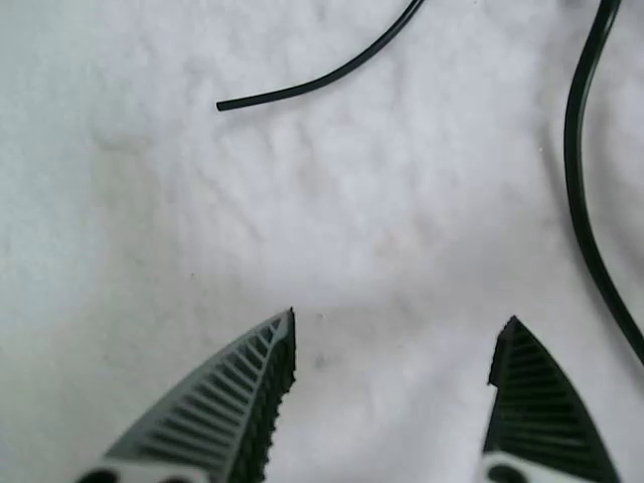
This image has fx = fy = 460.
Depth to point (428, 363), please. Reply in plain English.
It's roughly 135 millimeters from the lens.
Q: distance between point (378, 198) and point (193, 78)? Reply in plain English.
~71 millimeters
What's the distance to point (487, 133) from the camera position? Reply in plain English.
It's roughly 130 millimeters from the lens.
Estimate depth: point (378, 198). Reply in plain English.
137 millimeters.
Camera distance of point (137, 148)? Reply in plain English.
Roughly 153 millimeters.
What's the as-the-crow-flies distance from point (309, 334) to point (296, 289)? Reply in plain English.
About 15 millimeters apart.
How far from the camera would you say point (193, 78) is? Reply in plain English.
Looks like 148 millimeters.
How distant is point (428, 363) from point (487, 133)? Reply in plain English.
roughly 69 millimeters
